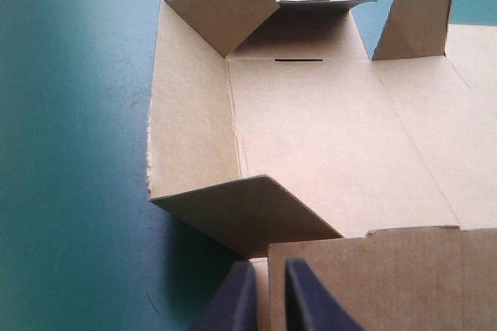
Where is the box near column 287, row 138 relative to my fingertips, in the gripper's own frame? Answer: right: 2.2 cm / down: 3.5 cm / forward: 30.1 cm
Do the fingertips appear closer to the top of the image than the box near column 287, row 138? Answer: no
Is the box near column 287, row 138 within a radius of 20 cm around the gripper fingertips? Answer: no
